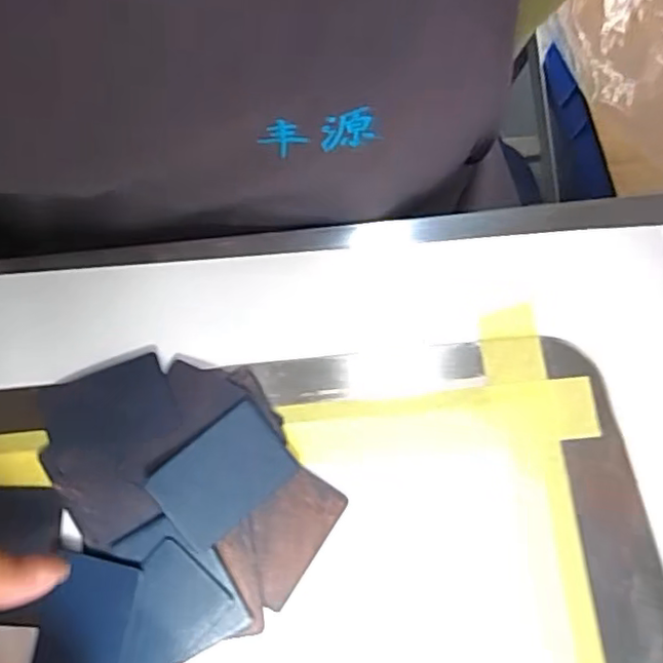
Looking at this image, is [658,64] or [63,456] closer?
[63,456]

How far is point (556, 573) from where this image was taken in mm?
257

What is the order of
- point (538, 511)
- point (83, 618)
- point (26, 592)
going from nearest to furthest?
point (26, 592)
point (83, 618)
point (538, 511)

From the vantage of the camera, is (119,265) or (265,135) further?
(119,265)

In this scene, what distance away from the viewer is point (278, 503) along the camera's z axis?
0.251 metres

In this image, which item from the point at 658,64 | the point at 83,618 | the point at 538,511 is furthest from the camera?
the point at 658,64

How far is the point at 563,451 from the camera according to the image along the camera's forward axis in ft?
0.878

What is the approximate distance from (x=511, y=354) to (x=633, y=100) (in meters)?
0.275

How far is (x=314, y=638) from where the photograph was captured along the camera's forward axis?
9.62 inches

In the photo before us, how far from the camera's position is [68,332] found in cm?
26.1

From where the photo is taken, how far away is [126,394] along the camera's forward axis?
25.3 centimetres

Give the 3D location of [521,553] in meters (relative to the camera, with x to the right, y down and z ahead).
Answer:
(0.072, 0.087, 0.258)

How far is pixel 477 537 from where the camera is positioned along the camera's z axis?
0.848 ft

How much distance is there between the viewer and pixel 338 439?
0.856 feet

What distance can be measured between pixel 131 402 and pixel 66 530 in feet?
0.183

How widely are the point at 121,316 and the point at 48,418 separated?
5.1 cm

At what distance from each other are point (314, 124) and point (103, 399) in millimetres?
133

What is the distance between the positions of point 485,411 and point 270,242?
0.113m

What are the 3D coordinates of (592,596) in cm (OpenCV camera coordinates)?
(9.7, 10.1, 25.6)

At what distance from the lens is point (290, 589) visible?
9.69 inches

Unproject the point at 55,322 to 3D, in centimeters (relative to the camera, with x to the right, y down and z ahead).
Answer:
(-11.6, -0.3, 26.1)

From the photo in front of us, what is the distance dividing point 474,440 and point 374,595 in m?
0.072
